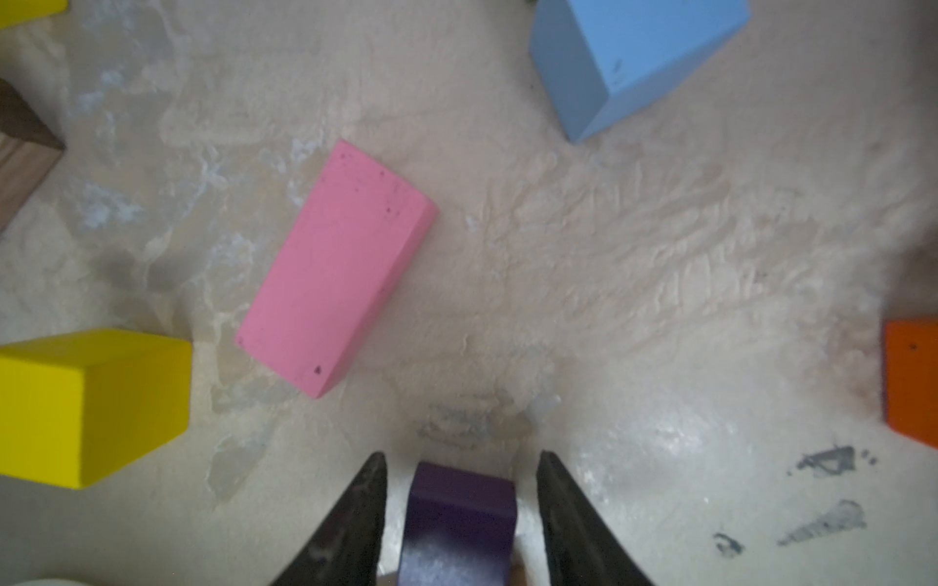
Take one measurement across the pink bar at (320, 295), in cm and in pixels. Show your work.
Physical span: about 6.0 cm
Edges: (277, 372), (390, 172)
Apparent span = sqrt((390 - 277)^2 + (372 - 172)^2) = 230 px
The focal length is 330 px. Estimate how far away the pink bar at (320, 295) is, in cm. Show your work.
Depth = focal length * physical span / apparent span = 330 * 6.0 / 230 = 8.6 cm
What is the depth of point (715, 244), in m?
0.096
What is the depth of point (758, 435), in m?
0.099
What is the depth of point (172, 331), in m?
0.110
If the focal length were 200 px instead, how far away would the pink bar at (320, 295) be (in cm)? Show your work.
Depth = focal length * physical span / apparent span = 200 * 6.0 / 230 = 5.2 cm
